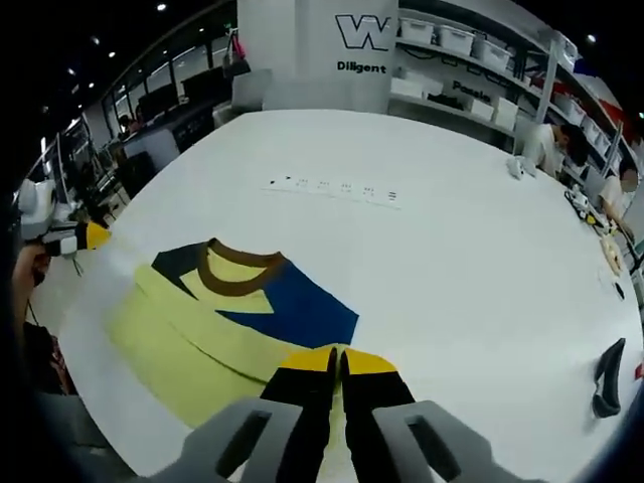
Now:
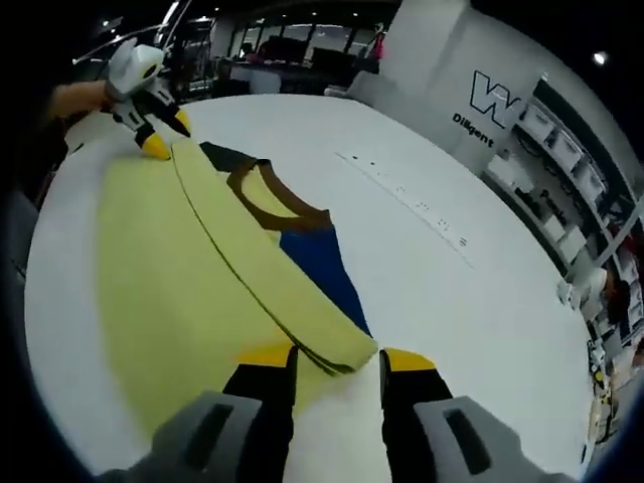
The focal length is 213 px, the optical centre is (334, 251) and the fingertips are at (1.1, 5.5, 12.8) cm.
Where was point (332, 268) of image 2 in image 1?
[307, 290]
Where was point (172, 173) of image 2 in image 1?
[154, 309]
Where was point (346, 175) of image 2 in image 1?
[275, 204]
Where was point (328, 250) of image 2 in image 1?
[297, 279]
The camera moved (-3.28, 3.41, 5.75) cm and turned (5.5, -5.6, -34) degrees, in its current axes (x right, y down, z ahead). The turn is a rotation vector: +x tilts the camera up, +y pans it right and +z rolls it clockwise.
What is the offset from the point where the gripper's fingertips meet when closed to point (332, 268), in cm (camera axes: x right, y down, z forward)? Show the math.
In image 1: (307, 290)
Lens distortion: small
Corrected for the turn = (307, 290) rotated by (-5.5, 5.6, 34) degrees = (303, 294)
Shift in x = 303 - 332 = -29 px
Pixels from centre = 303 - 334 = -31 px
Depth = (focal length · move right - pixels from centre · move ahead) / shift = (213 · (-3.28) - (-31) · 5.75) / (-29) = (-698.64 - (-178.25)) / (-29) = -520.39 / (-29) = 17.9 cm
Right of the camera = (x - centre x) · depth / focal length = (332 - 334) · 17.9 / 213 = -0.2 cm
Down from the camera = (y - centre y) · depth / focal length = (268 - 251) · 17.9 / 213 = 1.4 cm
From the fingertips = (right, down, depth) - fingertips = (-0.2, 1.4, 17.9) - (1.1, 5.5, 12.8) = (-1.3, -4.1, 5.1) cm
Would closing now pinch that exact spot? no
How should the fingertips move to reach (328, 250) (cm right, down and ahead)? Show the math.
In image 1: (297, 279)
Lens distortion: small
Corrected for the turn = (297, 279) rotated by (-5.5, 5.6, 34) degrees = (302, 279)
Shift in y = 279 - 250 = 29 px
Pixels from centre = 279 - 251 = 28 px
Depth = (focal length · move down - pixels from centre · move ahead) / shift = (213 · 3.41 - 28 · 5.75) / 29 = (726.33 - 161) / 29 = 565.33 / 29 = 19.5 cm
Right of the camera = (x - centre x) · depth / focal length = (328 - 334) · 19.5 / 213 = -0.5 cm
Down from the camera = (y - centre y) · depth / focal length = (250 - 251) · 19.5 / 213 = -0.1 cm
From the fingertips = (right, down, depth) - fingertips = (-0.5, -0.1, 19.5) - (1.1, 5.5, 12.8) = (-1.6, -5.6, 6.7) cm
Would closing now pinch that exact spot? no
